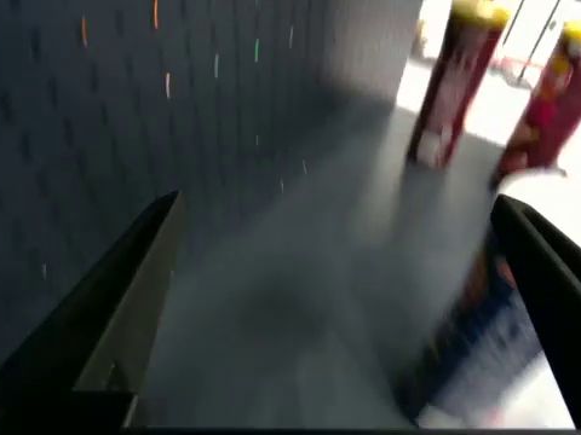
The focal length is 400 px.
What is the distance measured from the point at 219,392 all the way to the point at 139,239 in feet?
0.820

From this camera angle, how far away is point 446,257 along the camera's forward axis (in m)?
0.437

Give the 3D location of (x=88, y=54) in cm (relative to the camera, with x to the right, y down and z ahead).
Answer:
(-11.8, -9.5, 23.7)

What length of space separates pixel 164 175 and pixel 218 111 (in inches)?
2.80

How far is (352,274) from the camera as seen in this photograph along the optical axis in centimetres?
40.9

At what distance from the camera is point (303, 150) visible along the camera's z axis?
491mm

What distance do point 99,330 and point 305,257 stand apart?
0.349 metres

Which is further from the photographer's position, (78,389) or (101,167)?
(101,167)

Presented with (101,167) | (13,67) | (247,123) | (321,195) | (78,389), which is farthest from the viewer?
(321,195)

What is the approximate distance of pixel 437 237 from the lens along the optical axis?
1.508ft

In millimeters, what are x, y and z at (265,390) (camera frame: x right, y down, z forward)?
(-20, 140, 317)

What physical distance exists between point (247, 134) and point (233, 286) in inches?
5.81

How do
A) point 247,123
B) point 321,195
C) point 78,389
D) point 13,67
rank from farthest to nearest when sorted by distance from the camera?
point 321,195 → point 247,123 → point 13,67 → point 78,389

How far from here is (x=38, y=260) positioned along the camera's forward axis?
0.875 feet

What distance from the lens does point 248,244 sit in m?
0.423

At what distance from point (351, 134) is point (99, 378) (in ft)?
1.826

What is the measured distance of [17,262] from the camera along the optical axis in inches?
10.10

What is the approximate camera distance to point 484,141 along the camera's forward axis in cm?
63.3

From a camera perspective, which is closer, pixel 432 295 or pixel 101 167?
pixel 101 167

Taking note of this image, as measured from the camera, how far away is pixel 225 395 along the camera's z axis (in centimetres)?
31.2

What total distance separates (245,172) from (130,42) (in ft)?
0.566

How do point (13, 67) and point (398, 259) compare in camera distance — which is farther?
point (398, 259)

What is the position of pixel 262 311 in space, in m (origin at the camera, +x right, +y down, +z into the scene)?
(-0.026, 0.088, 0.369)
